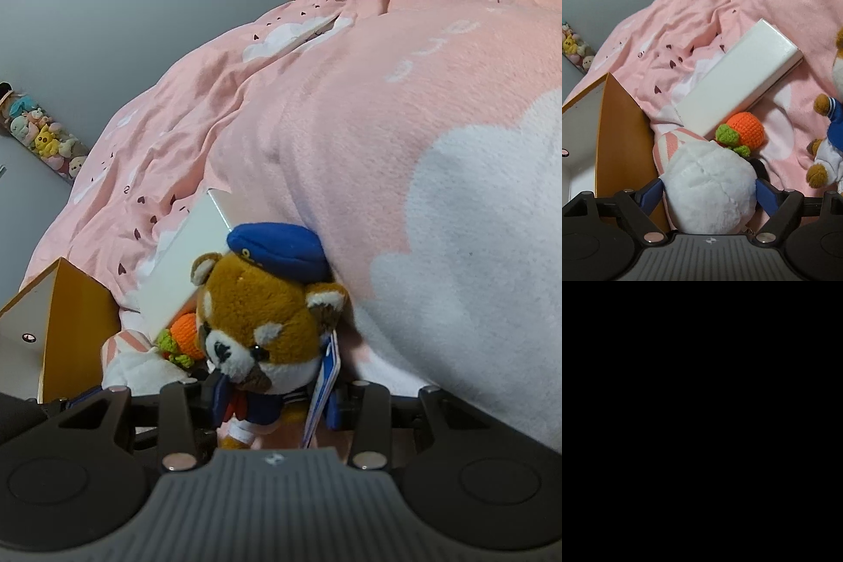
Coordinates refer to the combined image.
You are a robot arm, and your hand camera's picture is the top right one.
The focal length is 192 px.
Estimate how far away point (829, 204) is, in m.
0.07
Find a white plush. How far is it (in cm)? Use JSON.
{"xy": [710, 188], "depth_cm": 12.2}
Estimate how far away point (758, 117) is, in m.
0.21
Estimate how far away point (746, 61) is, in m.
0.20
